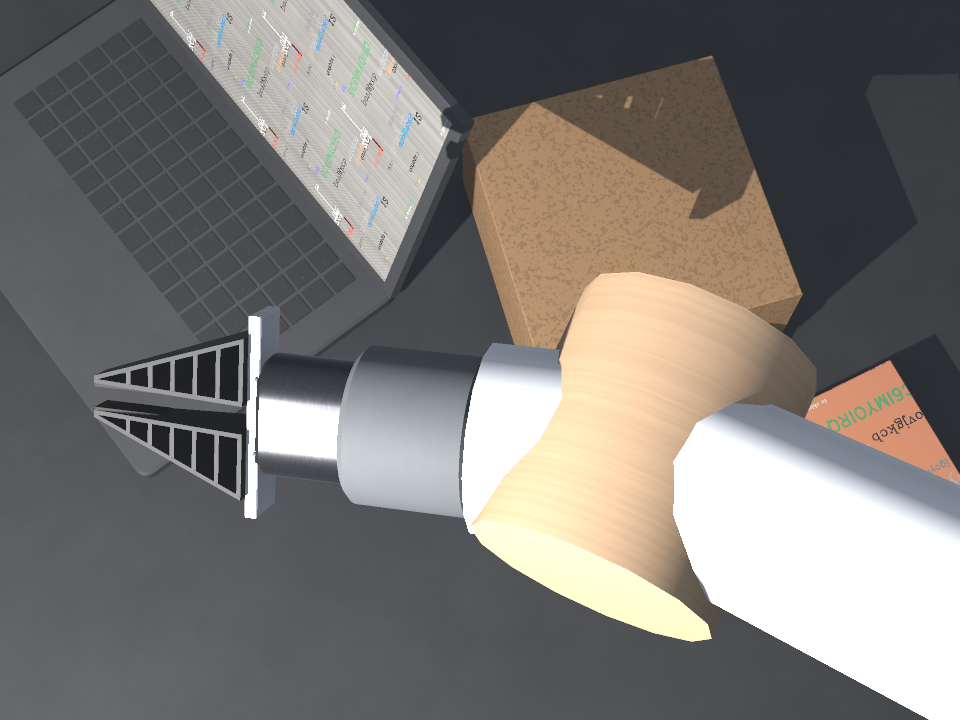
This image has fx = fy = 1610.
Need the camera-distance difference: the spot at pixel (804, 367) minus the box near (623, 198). About -384 millimeters.
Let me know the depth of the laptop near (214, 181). About 1142 millimeters.
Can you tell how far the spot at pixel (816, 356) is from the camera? About 1115 millimeters.
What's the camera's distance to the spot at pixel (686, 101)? About 1069 millimeters.
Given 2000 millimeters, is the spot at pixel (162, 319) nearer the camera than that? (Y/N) Y.
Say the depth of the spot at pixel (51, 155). About 1150 millimeters.
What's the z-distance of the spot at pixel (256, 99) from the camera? About 1129 millimeters.
